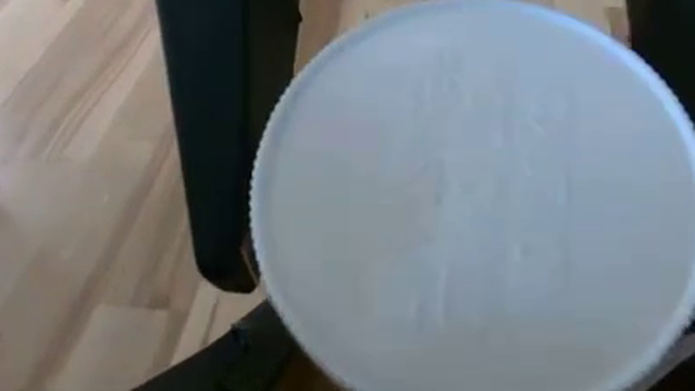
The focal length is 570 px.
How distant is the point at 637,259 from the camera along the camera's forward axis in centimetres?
5.3

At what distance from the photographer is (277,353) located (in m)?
0.069

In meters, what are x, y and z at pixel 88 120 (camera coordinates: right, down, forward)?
(-0.152, -0.044, 0.353)

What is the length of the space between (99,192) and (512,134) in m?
0.293

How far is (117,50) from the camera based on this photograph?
398 mm

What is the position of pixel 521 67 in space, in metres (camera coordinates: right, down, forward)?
(0.020, -0.014, 0.063)

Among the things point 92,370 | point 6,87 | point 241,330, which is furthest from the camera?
point 6,87

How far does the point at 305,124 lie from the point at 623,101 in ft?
0.115

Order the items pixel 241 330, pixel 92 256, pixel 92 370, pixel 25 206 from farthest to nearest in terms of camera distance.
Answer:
pixel 25 206 → pixel 92 256 → pixel 92 370 → pixel 241 330

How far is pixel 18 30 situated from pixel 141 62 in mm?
107

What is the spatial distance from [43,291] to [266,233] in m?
0.254

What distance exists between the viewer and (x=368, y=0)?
41.4cm

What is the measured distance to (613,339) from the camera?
5.2 centimetres

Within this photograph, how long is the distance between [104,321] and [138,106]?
0.145 metres

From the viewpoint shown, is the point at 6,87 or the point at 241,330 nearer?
the point at 241,330

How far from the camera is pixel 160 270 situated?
277mm

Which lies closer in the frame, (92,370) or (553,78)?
(553,78)

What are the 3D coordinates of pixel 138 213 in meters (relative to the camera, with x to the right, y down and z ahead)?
(-0.105, 0.009, 0.302)

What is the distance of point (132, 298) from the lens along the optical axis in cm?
26.9

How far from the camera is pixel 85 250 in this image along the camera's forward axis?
0.289m

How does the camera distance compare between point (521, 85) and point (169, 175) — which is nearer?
point (521, 85)

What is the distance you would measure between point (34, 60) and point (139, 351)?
0.801 ft

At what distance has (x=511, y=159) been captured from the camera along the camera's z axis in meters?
0.059
